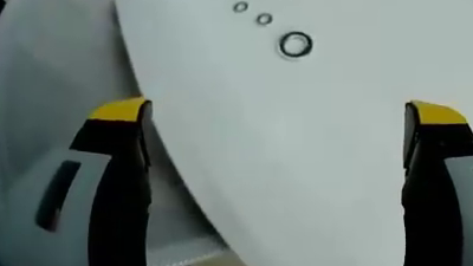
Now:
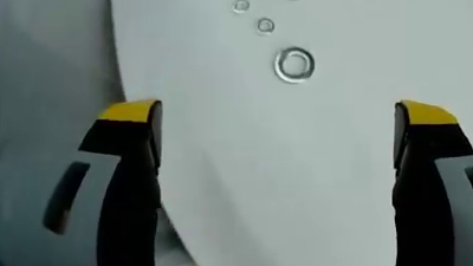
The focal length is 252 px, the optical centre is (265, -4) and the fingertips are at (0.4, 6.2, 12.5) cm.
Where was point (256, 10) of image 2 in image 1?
[254, 8]
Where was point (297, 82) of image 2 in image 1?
[298, 59]
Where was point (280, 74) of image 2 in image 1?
[282, 55]
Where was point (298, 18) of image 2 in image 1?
[293, 9]
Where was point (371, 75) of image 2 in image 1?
[363, 46]
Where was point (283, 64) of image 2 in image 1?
[284, 46]
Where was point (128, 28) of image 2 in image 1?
[139, 42]
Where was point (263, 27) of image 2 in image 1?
[262, 21]
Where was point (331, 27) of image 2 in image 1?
[322, 13]
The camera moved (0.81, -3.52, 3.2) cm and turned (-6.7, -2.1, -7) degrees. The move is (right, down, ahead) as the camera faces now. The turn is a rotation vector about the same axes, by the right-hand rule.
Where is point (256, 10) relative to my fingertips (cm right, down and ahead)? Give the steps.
Same point in image 1: (254, 8)
Lens distortion: small
With the camera's turn undone = (254, 8) rotated by (6.7, 2.1, 7) degrees = (264, -22)
Parallax in y = -22 − 10 = -32 px
Pixels from centre = -22 − (-4) = -18 px
Depth = (focal length × move down − pixels from centre × move ahead) / parallax = (252 × (-3.52) − (-18) × 3.2) / (-32) = (-887.04 − (-57.6)) / (-32) = -829.44 / (-32) = 25.9 cm
Right of the camera = (x − centre x) × depth / focal length = (256 − 265) × 25.9 / 252 = -0.9 cm
Down from the camera = (y − centre y) × depth / focal length = (10 − (-4)) × 25.9 / 252 = 1.4 cm
From the fingertips = (right, down, depth) − fingertips = (-0.9, 1.4, 25.9) − (0.4, 6.2, 12.5) = (-1.3, -4.8, 13.4) cm
Between the fingers? no
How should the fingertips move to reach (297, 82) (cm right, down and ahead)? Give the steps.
Same point in image 1: (298, 59)
Lens distortion: small
With the camera's turn undone = (298, 59) rotated by (6.7, 2.1, 7) degrees = (301, 33)
Parallax in y = 33 − 82 = -49 px
Pixels from centre = 33 − (-4) = 37 px
Depth = (focal length × move down − pixels from centre × move ahead) / parallax = (252 × (-3.52) − 37 × 3.2) / (-49) = (-887.04 − 118.4) / (-49) = -1005.44 / (-49) = 20.5 cm
Right of the camera ≈ 2.7 cm
Down from the camera ≈ 7.3 cm
From the fingertips = (right, down, depth) − fingertips = (2.7, 7.3, 20.5) − (0.4, 6.2, 12.5) = (2.3, 1.1, 8.0) cm
Between the fingers? no
